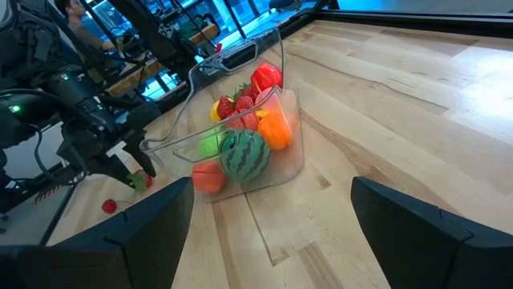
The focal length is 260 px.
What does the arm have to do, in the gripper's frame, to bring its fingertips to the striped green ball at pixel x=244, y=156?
Measured from the fingertips in the gripper's frame, the striped green ball at pixel x=244, y=156 lies 2.3 cm to the left, 5.8 cm down and 16.9 cm forward.
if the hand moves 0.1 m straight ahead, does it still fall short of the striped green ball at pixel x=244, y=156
Yes.
